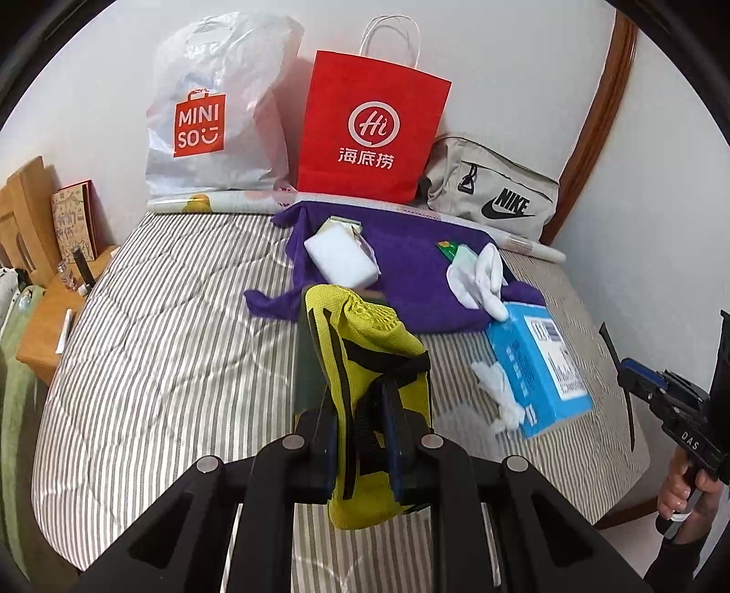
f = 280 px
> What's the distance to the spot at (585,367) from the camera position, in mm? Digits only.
360
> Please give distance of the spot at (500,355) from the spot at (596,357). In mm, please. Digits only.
284
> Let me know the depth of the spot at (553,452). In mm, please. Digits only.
248
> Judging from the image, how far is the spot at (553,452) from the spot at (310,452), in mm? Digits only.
324
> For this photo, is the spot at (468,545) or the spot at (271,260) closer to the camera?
spot at (468,545)
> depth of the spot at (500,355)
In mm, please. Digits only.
312
